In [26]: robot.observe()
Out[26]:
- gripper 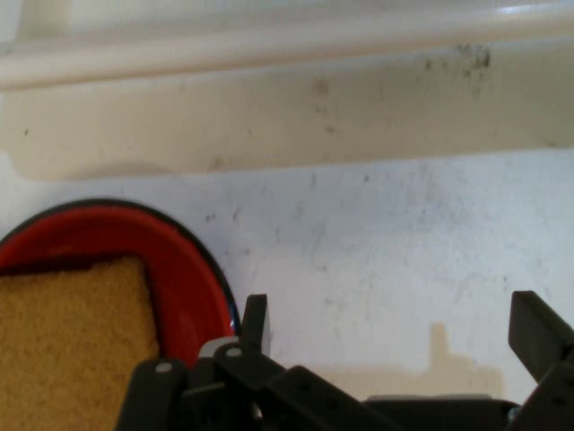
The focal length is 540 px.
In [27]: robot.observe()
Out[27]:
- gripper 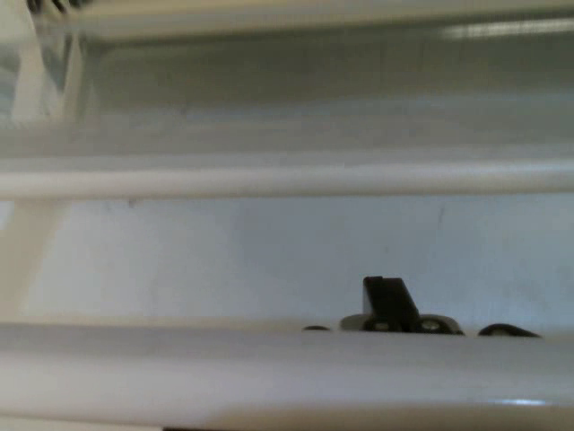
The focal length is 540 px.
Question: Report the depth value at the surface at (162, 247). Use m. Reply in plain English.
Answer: I'd say 0.311 m.

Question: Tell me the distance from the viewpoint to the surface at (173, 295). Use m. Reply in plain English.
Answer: Roughly 0.300 m.

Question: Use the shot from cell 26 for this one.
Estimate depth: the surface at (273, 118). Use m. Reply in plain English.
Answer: Approximately 0.324 m.

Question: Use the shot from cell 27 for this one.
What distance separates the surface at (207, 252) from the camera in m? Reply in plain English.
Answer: It's about 0.305 m away.

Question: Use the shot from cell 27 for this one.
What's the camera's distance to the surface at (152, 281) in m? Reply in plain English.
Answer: 0.303 m from the camera.

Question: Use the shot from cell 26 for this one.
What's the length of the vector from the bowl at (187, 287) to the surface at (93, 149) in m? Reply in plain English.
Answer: Somewhere around 0.111 m.

